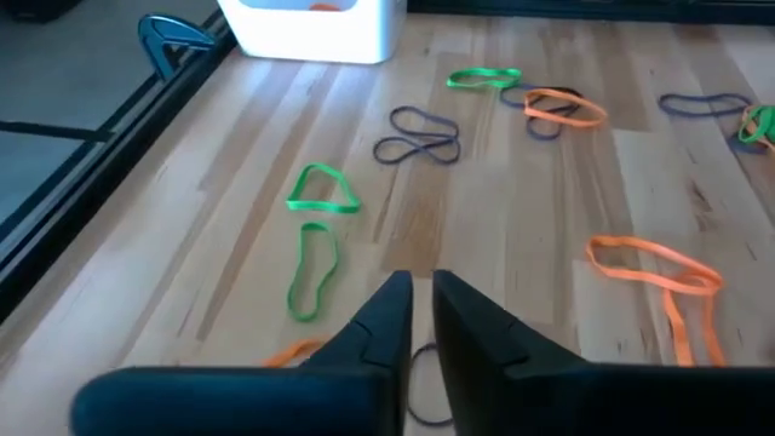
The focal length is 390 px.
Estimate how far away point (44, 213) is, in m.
0.29
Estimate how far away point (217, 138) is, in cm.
36.0
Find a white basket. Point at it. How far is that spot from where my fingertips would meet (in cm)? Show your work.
Where the fingertips would meet: at (426, 290), depth ≈ 11.0 cm
White basket: at (283, 30), depth ≈ 40.5 cm
Forward = object depth - fingertip depth = 40.5 - 11.0 = 29.5 cm
Right of the fingertips ≈ -12.0 cm
Down from the fingertips ≈ -21.7 cm
Total distance = √(forward² + right² + down²) = √(29.5² + (-12.0)² + (-21.7)²) = 38.5 cm
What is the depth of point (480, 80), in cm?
39.3
